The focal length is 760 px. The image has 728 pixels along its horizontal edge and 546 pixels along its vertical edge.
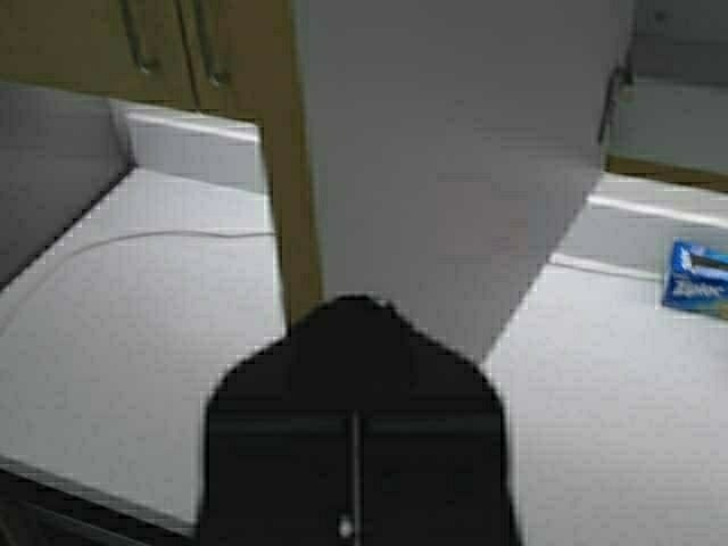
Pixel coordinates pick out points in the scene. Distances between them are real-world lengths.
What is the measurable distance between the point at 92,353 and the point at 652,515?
2.145 feet

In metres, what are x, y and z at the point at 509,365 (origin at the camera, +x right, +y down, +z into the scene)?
(0.152, 0.080, 0.880)

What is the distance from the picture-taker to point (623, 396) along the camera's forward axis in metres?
0.843

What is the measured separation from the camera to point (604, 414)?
32.37 inches

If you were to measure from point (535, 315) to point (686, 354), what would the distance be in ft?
0.591

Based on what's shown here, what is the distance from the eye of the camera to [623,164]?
63.7 cm

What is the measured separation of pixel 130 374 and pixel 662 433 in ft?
1.967

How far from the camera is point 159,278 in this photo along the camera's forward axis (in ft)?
3.370

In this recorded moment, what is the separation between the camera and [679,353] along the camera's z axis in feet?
2.944

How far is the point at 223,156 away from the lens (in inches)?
46.79

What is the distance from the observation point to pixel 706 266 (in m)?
0.931

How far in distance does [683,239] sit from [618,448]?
0.307m

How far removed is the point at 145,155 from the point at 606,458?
87.4 centimetres

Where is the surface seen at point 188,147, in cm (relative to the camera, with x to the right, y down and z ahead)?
(-30.3, -24.0, 120.4)

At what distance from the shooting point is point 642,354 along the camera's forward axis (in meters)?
0.896

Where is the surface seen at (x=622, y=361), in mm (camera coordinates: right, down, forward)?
(285, 75, 887)

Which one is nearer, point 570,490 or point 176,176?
point 570,490

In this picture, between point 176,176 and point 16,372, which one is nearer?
point 16,372

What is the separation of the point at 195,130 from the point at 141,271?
0.859 feet

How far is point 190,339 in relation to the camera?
3.034 ft

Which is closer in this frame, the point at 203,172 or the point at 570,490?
the point at 570,490
